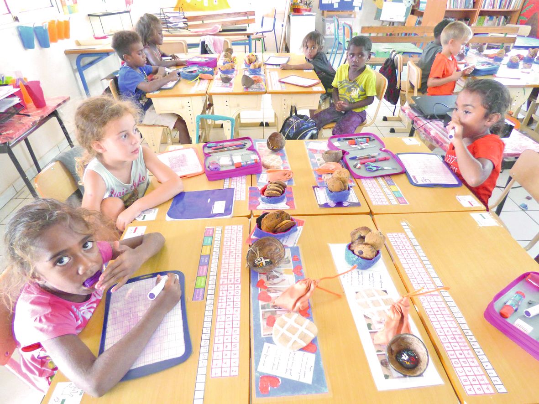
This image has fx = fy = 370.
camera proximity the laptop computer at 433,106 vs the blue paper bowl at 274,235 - the blue paper bowl
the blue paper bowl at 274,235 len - 0.12 m
